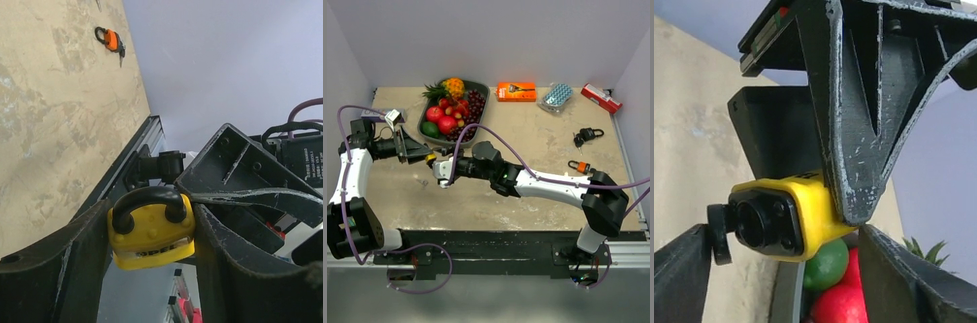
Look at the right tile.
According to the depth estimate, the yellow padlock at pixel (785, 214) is 12.9 cm from the camera.
